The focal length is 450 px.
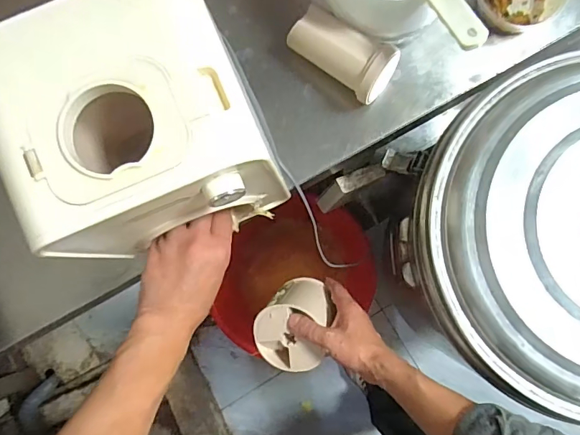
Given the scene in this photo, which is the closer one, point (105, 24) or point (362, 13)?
point (105, 24)

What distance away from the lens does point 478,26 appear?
16.25 inches

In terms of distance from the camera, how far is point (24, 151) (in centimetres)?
31.1

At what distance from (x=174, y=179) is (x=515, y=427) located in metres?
0.374

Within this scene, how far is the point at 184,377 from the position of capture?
1175 mm

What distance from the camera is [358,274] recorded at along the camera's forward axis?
977 millimetres

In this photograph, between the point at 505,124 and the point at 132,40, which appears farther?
the point at 505,124

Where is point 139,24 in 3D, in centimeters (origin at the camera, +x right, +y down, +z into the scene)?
(-9.9, -12.9, 31.4)

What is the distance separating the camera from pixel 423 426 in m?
0.460

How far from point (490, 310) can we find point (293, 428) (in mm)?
941

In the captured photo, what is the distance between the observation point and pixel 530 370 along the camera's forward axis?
0.441 m

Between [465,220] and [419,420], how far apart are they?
220 millimetres

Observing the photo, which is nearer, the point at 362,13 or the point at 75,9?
the point at 75,9

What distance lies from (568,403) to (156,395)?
1.342ft

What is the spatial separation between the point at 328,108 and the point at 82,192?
1.111 feet

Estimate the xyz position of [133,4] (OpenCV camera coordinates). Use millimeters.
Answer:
(-103, -142, 315)

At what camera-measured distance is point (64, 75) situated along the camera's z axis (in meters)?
0.313

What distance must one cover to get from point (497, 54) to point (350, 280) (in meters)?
0.563

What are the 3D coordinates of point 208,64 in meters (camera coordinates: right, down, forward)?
(-0.054, -0.104, 0.315)

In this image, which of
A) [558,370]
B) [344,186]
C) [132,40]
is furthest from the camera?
[344,186]

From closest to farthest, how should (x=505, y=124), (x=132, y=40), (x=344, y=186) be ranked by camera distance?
1. (x=132, y=40)
2. (x=505, y=124)
3. (x=344, y=186)

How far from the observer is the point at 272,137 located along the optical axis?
0.540 meters

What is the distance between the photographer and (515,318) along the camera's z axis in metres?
0.441
